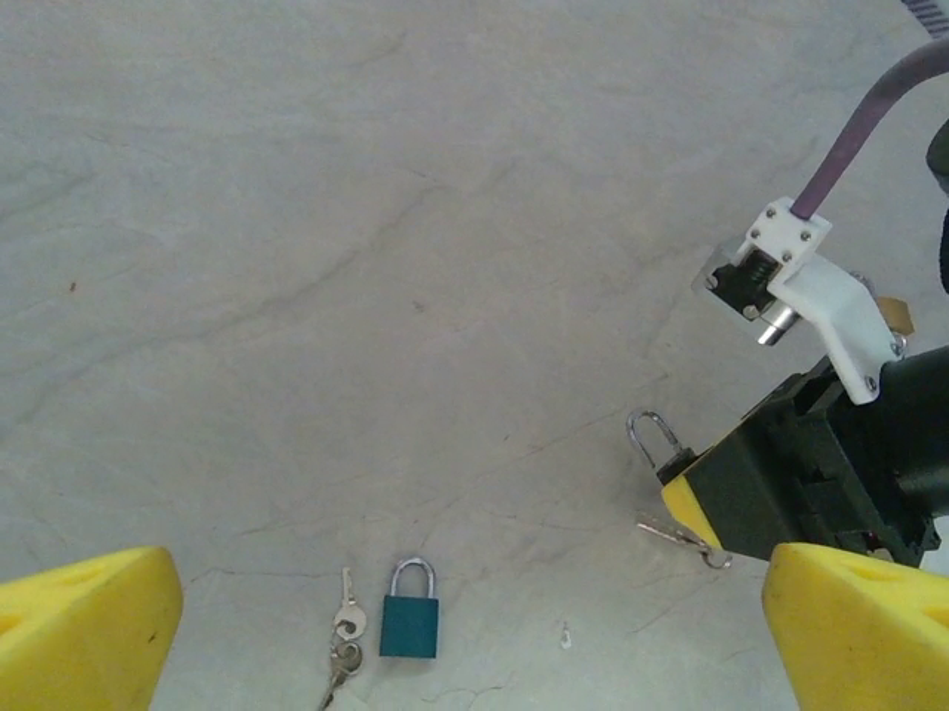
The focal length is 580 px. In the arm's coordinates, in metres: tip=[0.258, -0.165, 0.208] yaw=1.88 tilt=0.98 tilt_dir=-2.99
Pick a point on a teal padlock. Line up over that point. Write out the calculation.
Teal padlock: pixel (409, 612)
Where the gripper would land: (371, 641)
Offset right in the image: about 0.015 m
Offset up in the image: about 0.011 m
Image right, in the arm's axes = (cos(yaw), sin(yaw)) = (cos(1.88), sin(1.88)) = (-0.304, 0.953)
Image up, in the arm's axes = (-sin(yaw), cos(yaw)) = (-0.953, -0.304)
Move = offset right * image right + offset up * image up = 0.015 * (-0.304, 0.953) + 0.011 * (-0.953, -0.304) = (-0.015, 0.011) m
New position = tip + move = (0.258, -0.165) + (-0.015, 0.011) = (0.243, -0.154) m
Distance to move = sqrt((-0.015)^2 + 0.011^2) = 0.019 m
Lined up before moving (within 0.02 m)? 0.019 < 0.02, so yes
